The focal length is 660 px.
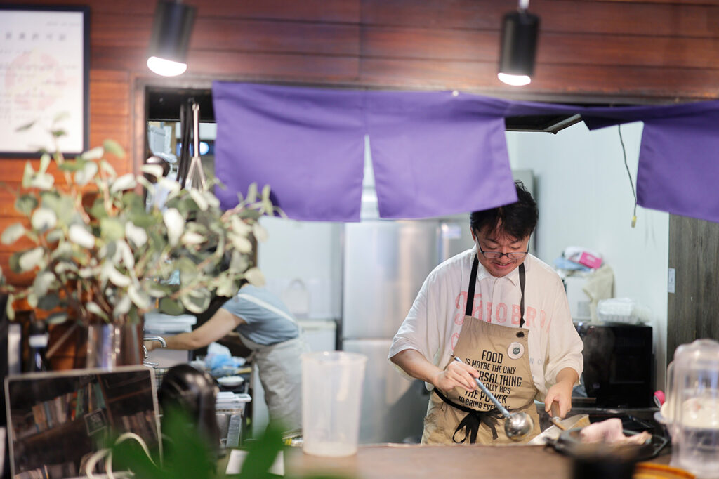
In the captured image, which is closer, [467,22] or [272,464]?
[272,464]

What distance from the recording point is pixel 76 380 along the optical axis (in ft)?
6.80

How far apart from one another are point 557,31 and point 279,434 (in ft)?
7.20

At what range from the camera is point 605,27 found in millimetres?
2682

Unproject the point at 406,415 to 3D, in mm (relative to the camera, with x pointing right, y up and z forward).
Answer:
(408, -1537, 5738)

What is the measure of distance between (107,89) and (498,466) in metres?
1.98

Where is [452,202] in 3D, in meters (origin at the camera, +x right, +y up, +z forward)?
(0.36, 0.14, 2.55)

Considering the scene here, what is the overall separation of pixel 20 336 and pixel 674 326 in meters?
3.60

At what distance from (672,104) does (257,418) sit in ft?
15.0

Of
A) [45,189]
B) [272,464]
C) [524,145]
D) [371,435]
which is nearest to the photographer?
[272,464]

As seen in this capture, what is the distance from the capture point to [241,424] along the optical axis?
12.7ft

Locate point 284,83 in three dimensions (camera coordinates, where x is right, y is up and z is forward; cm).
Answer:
(-29, 60, 255)

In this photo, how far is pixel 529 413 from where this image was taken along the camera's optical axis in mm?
3137

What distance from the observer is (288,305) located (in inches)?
259

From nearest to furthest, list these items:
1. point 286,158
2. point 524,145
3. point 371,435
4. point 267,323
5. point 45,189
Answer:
point 45,189 < point 286,158 < point 267,323 < point 371,435 < point 524,145

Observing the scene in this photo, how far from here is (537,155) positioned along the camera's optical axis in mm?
6477

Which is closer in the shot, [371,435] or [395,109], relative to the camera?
[395,109]

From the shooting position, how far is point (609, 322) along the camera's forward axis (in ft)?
14.6

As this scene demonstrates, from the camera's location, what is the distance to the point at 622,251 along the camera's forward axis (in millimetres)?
4859

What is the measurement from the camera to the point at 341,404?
7.17 ft

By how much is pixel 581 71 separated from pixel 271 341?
272 cm

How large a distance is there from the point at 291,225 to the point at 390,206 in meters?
4.33

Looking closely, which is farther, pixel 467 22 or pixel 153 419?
pixel 467 22
